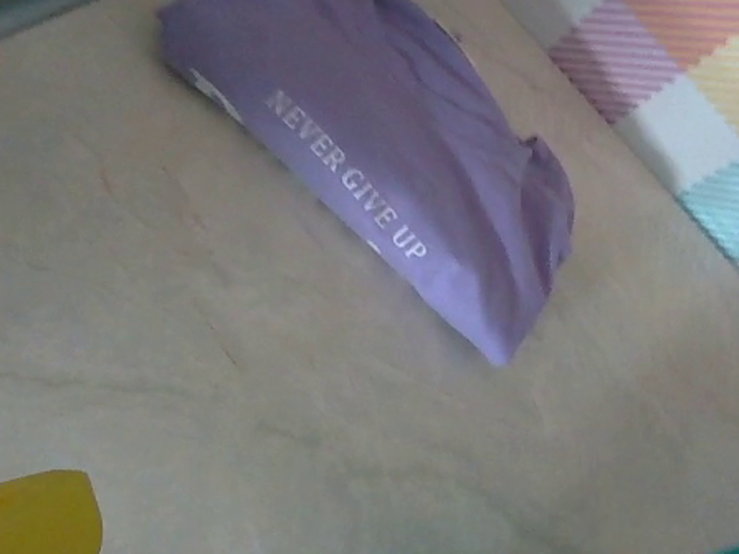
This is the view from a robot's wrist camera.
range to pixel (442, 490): 34.9 centimetres
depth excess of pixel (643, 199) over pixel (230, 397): 22.5 centimetres
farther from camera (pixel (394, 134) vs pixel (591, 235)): Pixel (591, 235)
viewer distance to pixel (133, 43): 35.9 centimetres
